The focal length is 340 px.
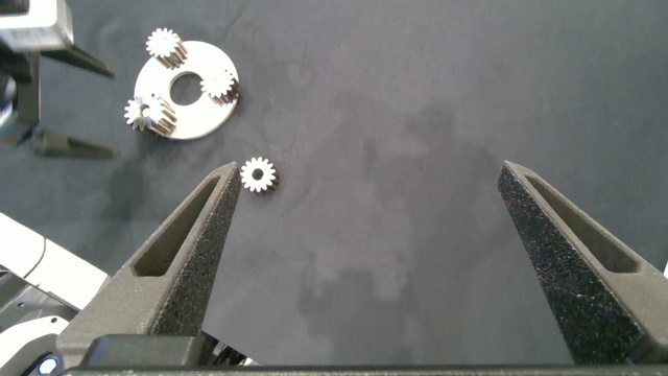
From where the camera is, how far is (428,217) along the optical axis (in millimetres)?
407

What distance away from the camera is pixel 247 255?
1.336 feet

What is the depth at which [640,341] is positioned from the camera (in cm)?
6.5

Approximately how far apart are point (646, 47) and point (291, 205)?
49.8 cm

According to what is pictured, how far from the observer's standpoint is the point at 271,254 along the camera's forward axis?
0.406 meters

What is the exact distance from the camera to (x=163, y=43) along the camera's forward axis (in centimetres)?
41.7

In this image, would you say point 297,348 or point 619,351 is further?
point 297,348

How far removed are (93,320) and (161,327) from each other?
0.042ft

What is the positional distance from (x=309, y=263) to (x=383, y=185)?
5.11 inches

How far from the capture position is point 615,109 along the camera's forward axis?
42.2 centimetres

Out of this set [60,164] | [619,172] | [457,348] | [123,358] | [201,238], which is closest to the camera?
[123,358]

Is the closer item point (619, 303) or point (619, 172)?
point (619, 303)

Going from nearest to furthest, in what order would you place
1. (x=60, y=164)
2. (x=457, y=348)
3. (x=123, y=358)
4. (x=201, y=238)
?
(x=123, y=358)
(x=201, y=238)
(x=457, y=348)
(x=60, y=164)

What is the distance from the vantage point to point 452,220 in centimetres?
40.5

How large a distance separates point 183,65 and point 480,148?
403mm

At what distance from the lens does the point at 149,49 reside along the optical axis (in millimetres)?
416

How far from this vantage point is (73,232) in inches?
16.60

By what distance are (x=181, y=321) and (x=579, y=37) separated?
557 millimetres

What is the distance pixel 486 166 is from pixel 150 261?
0.405m

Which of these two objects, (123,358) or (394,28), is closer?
(123,358)

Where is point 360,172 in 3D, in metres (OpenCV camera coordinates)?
(0.027, -0.019, 0.420)

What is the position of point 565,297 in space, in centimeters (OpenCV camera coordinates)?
(5.9, 2.8, 8.7)

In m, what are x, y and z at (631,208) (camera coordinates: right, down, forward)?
(0.347, 0.024, 0.398)
